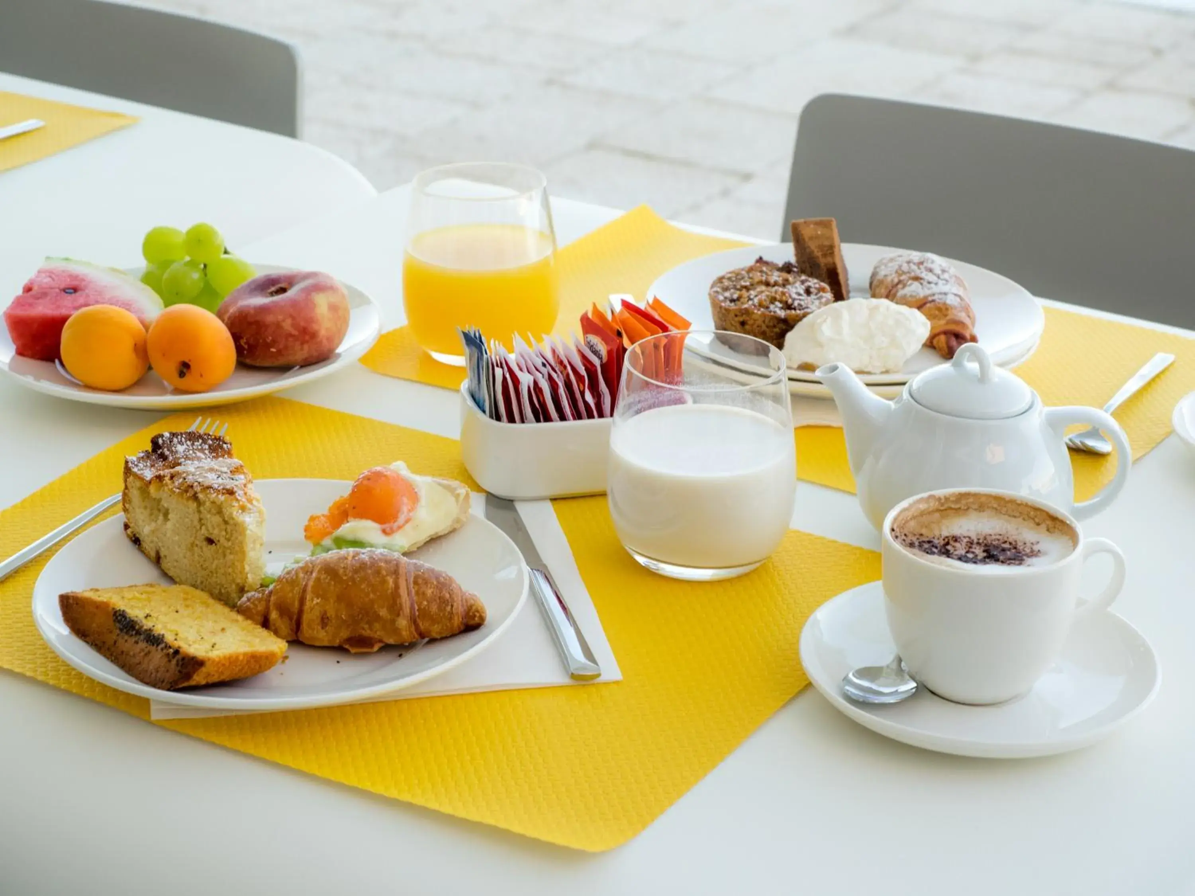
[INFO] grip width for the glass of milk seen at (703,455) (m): 0.082
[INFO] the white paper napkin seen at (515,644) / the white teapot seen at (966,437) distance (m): 0.219
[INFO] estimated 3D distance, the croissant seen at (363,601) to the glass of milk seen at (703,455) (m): 0.174
